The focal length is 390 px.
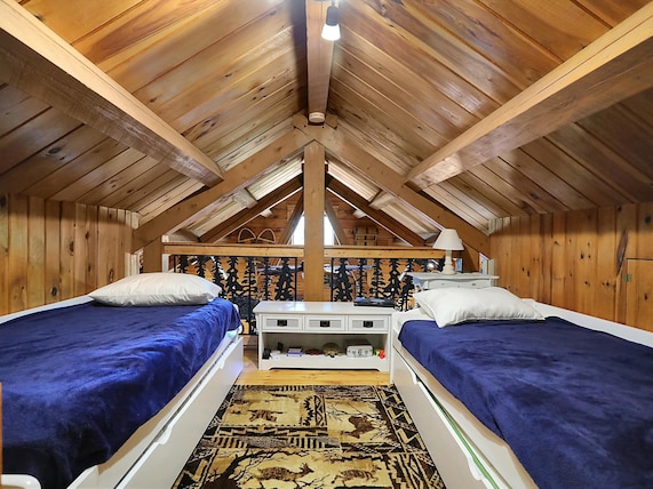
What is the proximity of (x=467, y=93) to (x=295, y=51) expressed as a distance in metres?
1.07

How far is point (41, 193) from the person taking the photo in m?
2.24

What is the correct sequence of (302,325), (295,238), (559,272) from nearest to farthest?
(559,272) < (302,325) < (295,238)

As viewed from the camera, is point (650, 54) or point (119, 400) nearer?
point (650, 54)

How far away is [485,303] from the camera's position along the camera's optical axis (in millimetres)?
2300

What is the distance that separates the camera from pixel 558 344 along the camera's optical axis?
1.79 metres

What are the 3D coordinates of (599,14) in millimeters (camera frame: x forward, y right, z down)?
(1119, 785, -662)

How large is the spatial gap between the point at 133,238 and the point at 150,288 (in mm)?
1106

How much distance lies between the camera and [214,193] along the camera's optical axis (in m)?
3.51

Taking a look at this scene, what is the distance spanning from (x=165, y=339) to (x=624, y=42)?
6.41 ft

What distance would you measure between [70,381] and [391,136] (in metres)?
2.52

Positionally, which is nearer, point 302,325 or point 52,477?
point 52,477

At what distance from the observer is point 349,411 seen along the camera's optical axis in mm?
2353

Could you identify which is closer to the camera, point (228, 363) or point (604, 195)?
point (604, 195)

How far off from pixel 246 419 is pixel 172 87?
71.9 inches

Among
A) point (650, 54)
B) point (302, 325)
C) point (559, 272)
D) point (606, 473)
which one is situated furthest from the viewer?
point (302, 325)

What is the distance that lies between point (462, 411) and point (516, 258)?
6.46ft

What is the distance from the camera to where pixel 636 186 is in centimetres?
183

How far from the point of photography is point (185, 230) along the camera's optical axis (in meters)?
5.10

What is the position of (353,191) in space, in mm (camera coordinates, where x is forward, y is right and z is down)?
(6208, 437, -844)

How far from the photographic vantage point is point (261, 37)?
1.97 meters

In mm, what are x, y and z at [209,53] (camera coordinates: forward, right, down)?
(1861, -553, -909)

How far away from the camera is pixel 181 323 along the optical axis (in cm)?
209
